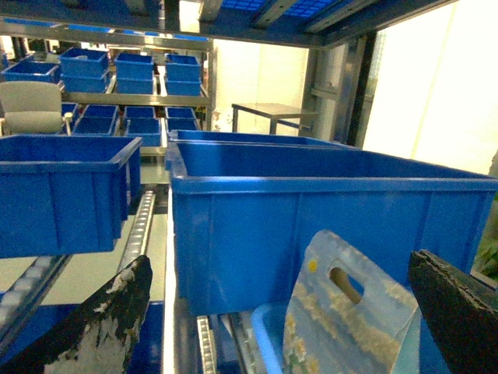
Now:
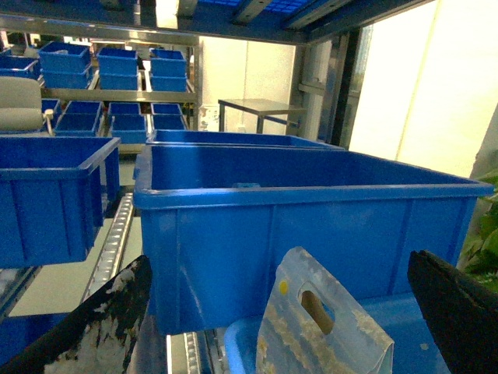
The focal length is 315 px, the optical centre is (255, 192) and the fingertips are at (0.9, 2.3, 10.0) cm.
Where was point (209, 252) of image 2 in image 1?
[239, 237]
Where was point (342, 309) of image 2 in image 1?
[371, 279]
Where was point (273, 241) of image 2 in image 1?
[298, 229]
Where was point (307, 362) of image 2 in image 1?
[337, 332]
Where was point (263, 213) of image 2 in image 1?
[290, 201]
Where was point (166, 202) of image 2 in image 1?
[202, 188]
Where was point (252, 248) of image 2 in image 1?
[279, 235]
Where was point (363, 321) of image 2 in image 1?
[392, 288]
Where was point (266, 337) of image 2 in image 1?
[295, 314]
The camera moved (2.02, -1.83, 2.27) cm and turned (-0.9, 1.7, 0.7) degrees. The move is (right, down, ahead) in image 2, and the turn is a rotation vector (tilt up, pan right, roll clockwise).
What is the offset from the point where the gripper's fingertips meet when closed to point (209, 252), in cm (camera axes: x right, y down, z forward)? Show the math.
Same point in image 1: (239, 237)
Lens distortion: small
Corrected for the turn = (239, 237) rotated by (0.9, -1.7, -0.7) degrees = (230, 232)
Parallax in x = 230 - 209 = 21 px
Pixels from centre = 230 - 255 = -25 px
Depth = (focal length · move right - pixels from centre · move ahead) / parallax = (315 · 2.02 - (-25) · 2.27) / 21 = (636.3 - (-56.75)) / 21 = 693.05 / 21 = 33.0 cm
Right of the camera = (x - centre x) · depth / focal length = (209 - 255) · 33.0 / 315 = -4.8 cm
Down from the camera = (y - centre y) · depth / focal length = (252 - 192) · 33.0 / 315 = 6.3 cm
From the fingertips = (right, down, depth) - fingertips = (-4.8, 6.3, 33.0) - (0.9, 2.3, 10.0) = (-5.7, 4.0, 23.0) cm
Between the fingers? no
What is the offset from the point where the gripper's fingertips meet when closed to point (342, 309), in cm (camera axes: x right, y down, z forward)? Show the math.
Same point in image 1: (371, 279)
Lens distortion: small
Corrected for the turn = (371, 279) rotated by (0.9, -1.7, -0.7) degrees = (361, 271)
Parallax in y = 271 - 309 = -38 px
Pixels from centre = 271 - 192 = 79 px
Depth = (focal length · move down - pixels from centre · move ahead) / parallax = (315 · (-1.83) - 79 · 2.27) / (-38) = (-576.45 - 179.33) / (-38) = -755.78 / (-38) = 19.9 cm
Right of the camera = (x - centre x) · depth / focal length = (342 - 255) · 19.9 / 315 = 5.5 cm
Down from the camera = (y - centre y) · depth / focal length = (309 - 192) · 19.9 / 315 = 7.4 cm
From the fingertips = (right, down, depth) - fingertips = (5.5, 7.4, 19.9) - (0.9, 2.3, 10.0) = (4.6, 5.1, 9.9) cm
Between the fingers? no
